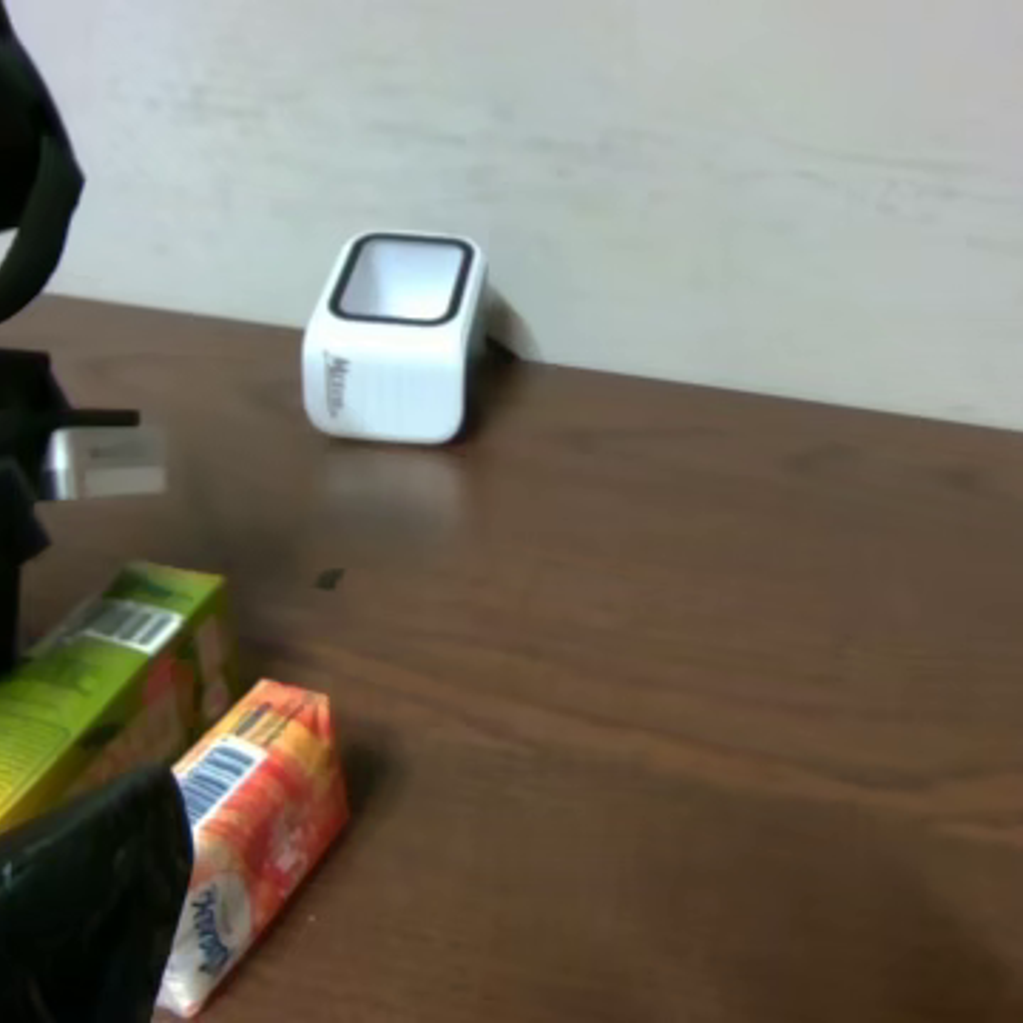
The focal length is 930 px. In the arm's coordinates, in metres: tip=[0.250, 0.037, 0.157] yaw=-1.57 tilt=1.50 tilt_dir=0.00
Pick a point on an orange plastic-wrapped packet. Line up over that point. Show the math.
Orange plastic-wrapped packet: pixel (260, 777)
Going straight down, the gripper lands: below the picture
Offset right in the picture ≈ -0.095 m
Offset up in the picture ≈ 0.111 m
Picture right, in the arm's axes = (cos(yaw), sin(yaw)) = (cos(-1.57), sin(-1.57)) = (0.001, -1.000)
Picture up, in the arm's axes = (-sin(yaw), cos(yaw)) = (1.000, 0.001)
Move = offset right × picture right + offset up × picture up = -0.095 × (0.001, -1.000) + 0.111 × (1.000, 0.001) = (0.111, 0.095) m
Goal = tip + move = (0.250, 0.037) + (0.111, 0.095) = (0.361, 0.132) m
Distance to move = √(0.111² + 0.095²) = 0.146 m
Lined up to begin with (within 0.02 m)? 0.146 ≥ 0.02, so no
